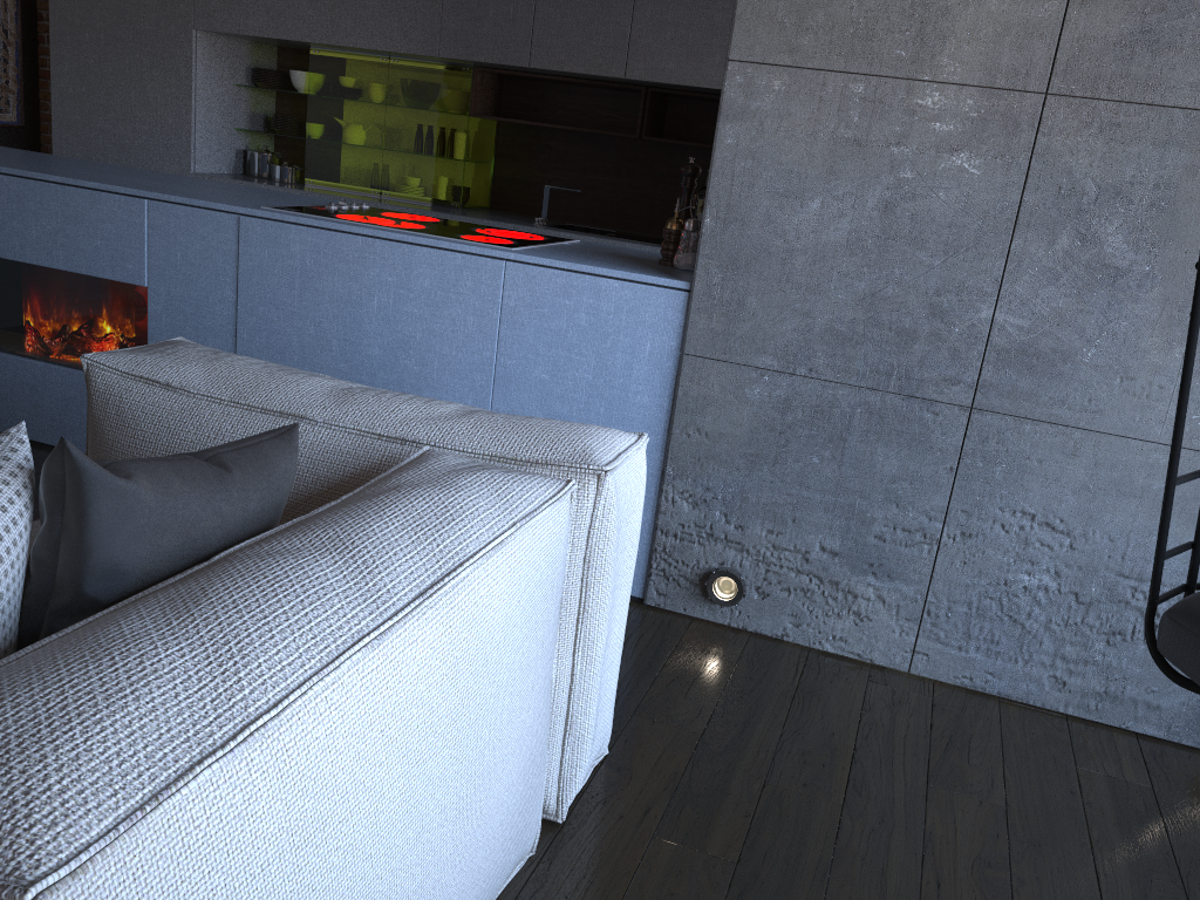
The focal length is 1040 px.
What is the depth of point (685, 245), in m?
2.67
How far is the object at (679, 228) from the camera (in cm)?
274.8
